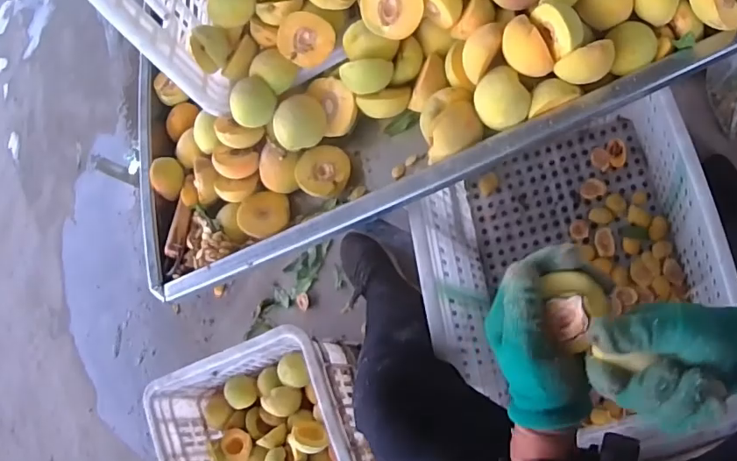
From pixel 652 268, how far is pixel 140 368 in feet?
3.732

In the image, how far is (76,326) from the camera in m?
1.357

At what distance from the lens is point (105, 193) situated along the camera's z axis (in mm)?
1425

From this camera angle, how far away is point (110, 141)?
144.8 cm

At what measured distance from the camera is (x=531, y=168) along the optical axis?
2.918 ft

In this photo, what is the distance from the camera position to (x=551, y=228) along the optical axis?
0.844 metres

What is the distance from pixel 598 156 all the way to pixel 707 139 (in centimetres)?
19.3

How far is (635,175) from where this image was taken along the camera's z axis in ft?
2.660

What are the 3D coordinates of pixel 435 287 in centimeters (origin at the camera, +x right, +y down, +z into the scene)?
(8.1, 7.1, 66.1)

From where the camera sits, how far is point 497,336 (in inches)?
13.53

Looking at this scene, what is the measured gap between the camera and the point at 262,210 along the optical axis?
58.9 cm

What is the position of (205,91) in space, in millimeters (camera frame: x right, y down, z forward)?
(-185, -147, 566)

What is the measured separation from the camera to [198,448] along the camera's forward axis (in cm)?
85.4

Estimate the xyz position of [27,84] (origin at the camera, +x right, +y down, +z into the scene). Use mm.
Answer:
(-1466, -526, 1877)
